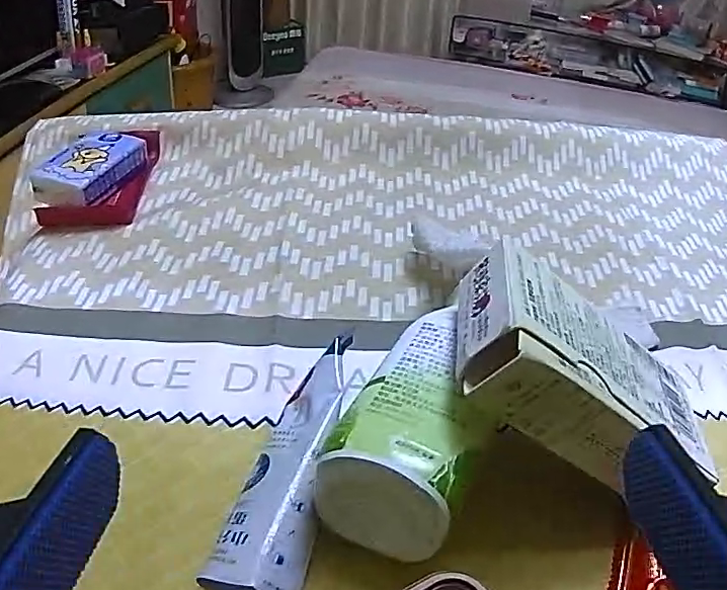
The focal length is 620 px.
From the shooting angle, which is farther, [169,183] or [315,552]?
[169,183]

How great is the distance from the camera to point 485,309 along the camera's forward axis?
0.704 feet

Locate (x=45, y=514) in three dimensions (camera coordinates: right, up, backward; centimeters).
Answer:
(-4.7, -3.3, -8.0)

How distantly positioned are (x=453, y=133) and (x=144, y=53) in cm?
174.2

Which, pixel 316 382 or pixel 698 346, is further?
pixel 698 346

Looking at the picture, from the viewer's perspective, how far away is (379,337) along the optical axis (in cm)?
31.9

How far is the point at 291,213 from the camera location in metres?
0.408

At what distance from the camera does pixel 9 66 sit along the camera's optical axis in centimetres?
155.1

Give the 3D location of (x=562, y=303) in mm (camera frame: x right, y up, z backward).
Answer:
(75, -3, -228)

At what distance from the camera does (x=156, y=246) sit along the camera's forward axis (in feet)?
1.228

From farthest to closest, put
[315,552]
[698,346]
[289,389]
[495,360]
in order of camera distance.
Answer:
1. [698,346]
2. [289,389]
3. [315,552]
4. [495,360]

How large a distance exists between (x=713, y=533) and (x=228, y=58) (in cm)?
254.7

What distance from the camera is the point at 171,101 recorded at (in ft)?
6.893

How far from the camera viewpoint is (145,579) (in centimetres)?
20.6

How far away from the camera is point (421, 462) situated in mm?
192

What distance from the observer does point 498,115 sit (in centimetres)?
198.0

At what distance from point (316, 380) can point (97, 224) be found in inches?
8.44

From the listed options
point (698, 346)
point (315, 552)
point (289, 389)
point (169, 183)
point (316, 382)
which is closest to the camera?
point (315, 552)

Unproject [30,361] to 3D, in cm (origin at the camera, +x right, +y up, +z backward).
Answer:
(-17.1, -3.6, -28.8)

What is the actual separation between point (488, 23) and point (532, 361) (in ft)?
8.727

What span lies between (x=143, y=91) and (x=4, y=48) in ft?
1.669

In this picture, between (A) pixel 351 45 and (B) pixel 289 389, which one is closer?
(B) pixel 289 389

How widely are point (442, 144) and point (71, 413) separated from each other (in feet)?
1.096
